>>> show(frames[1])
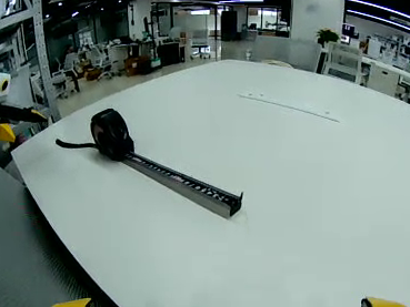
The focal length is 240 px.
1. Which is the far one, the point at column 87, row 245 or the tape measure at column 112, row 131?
Comparing how far the point at column 87, row 245 and the tape measure at column 112, row 131 are from the camera, the farther is the tape measure at column 112, row 131.
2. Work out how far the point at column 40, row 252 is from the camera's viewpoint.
From the viewpoint of this photo, the point at column 40, row 252 is 0.245 m away.
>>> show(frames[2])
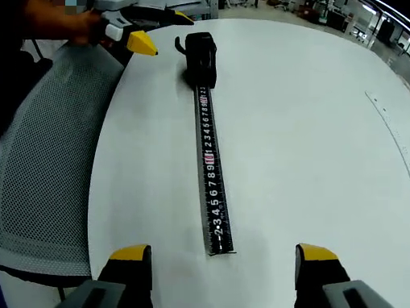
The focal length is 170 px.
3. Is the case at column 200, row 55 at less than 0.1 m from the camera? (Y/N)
N
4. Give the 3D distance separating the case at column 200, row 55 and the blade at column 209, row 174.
Taking depth into account, the case at column 200, row 55 and the blade at column 209, row 174 are 0.177 m apart.
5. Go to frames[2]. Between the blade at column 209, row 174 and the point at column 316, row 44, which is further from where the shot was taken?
Checking the point at column 316, row 44 against the blade at column 209, row 174, the farther from the camera turns out to be the point at column 316, row 44.
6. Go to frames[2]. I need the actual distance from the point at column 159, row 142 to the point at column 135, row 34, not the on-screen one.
The 3D distance between the point at column 159, row 142 and the point at column 135, row 34 comes to 0.155 m.
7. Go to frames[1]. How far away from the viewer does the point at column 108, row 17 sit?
From the lens, the point at column 108, row 17 is about 5.128 m away.
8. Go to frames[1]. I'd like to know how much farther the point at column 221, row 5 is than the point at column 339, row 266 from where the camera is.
The point at column 221, row 5 is farther from the camera than the point at column 339, row 266 by 5.482 m.
